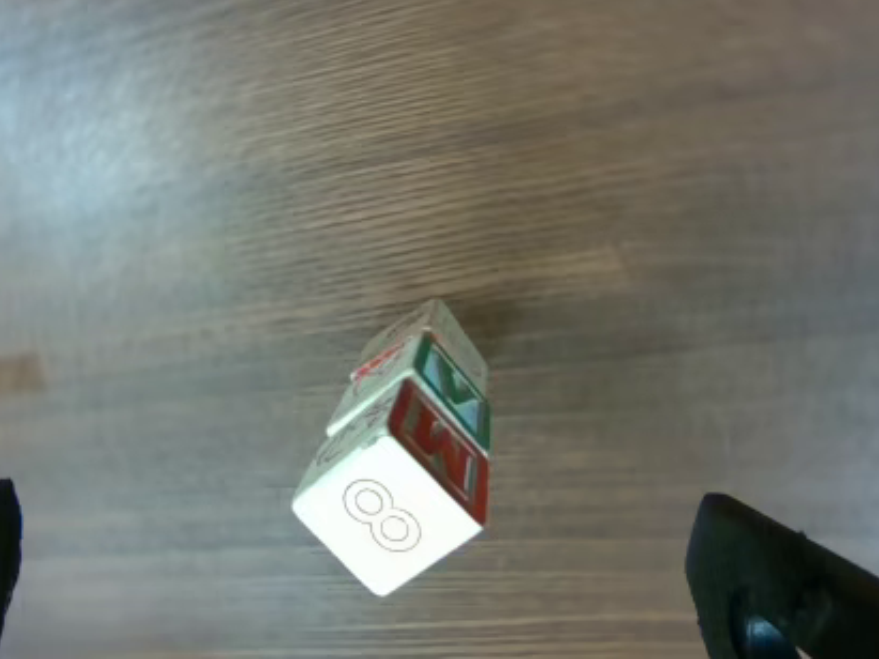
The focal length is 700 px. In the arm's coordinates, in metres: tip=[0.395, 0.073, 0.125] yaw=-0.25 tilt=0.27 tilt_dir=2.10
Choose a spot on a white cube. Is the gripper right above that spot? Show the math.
White cube: pixel (392, 497)
Spot straight below the gripper: (435, 284)
Error right in the image ≈ -0.001 m
Error up in the image ≈ -0.025 m
Image right, in the arm's axes = (cos(yaw), sin(yaw)) = (cos(-0.25), sin(-0.25)) = (0.969, -0.247)
Image up, in the arm's axes = (-sin(yaw), cos(yaw)) = (0.247, 0.969)
Move = error right * image right + error up * image up = -0.001 * (0.969, -0.247) + (-0.025) * (0.247, 0.969) = (-0.007, -0.024) m
Target = tip + move = (0.395, 0.073) + (-0.007, -0.024) = (0.388, 0.049) m
Length of the move = sqrt((-0.007)^2 + (-0.024)^2) = 0.025 m
Lined up (within 0.02 m)? 0.025 >= 0.02, so no
